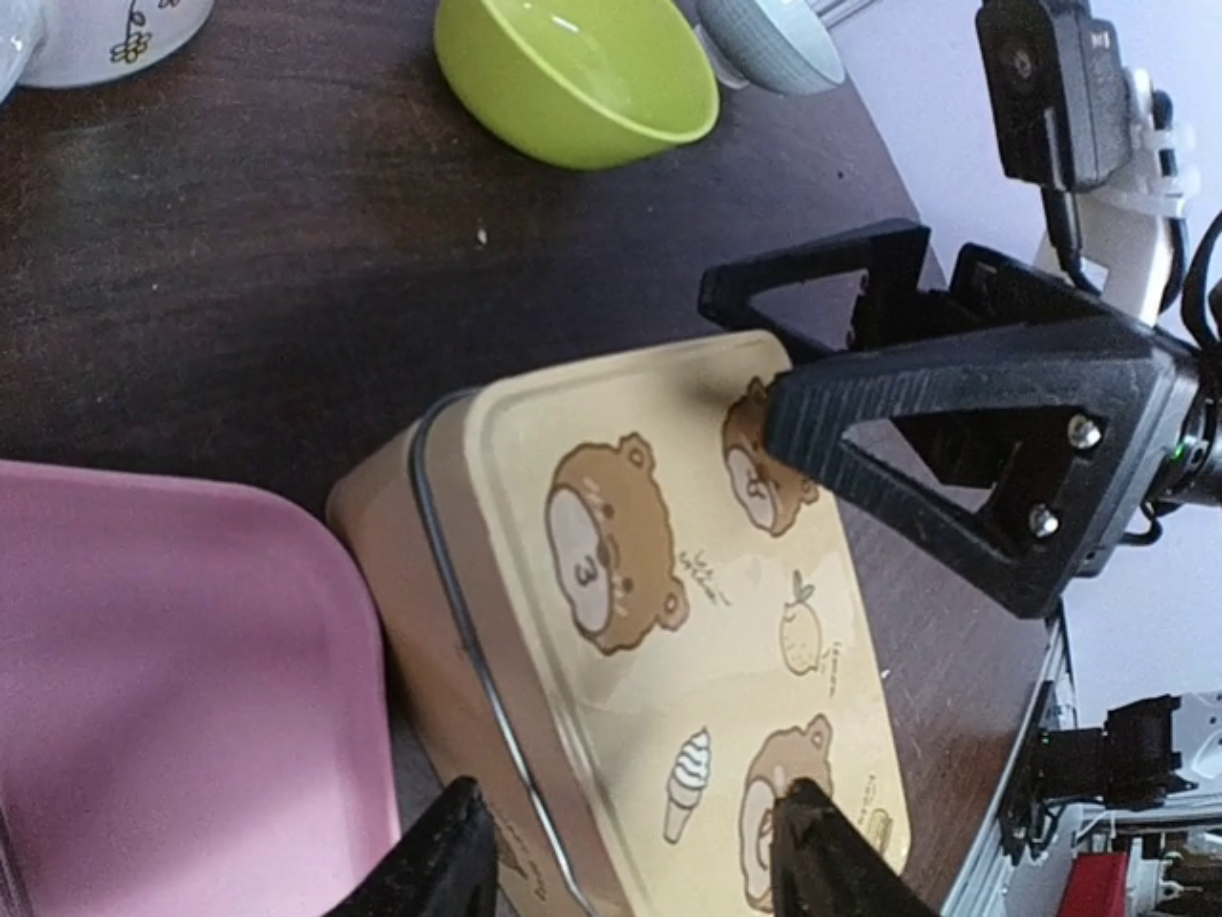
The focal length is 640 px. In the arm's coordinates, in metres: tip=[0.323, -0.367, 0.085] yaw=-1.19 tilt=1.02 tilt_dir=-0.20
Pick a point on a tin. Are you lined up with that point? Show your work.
Tin: at (650, 575)
Spot straight below the gripper: (586, 801)
Gap right in the image ≈ 0.011 m
Gap up in the image ≈ 0.042 m
Image right, in the arm's axes = (cos(yaw), sin(yaw)) = (cos(-1.19), sin(-1.19)) = (0.372, -0.928)
Image up, in the arm's axes = (-sin(yaw), cos(yaw)) = (0.928, 0.372)
Move = gap right * image right + gap up * image up = 0.011 * (0.372, -0.928) + 0.042 * (0.928, 0.372) = (0.043, 0.005) m
Goal = tip + move = (0.323, -0.367) + (0.043, 0.005) = (0.366, -0.362) m
Distance to move = sqrt(0.043^2 + 0.005^2) = 0.043 m
Lined up (within 0.02 m)? 0.043 >= 0.02, so no
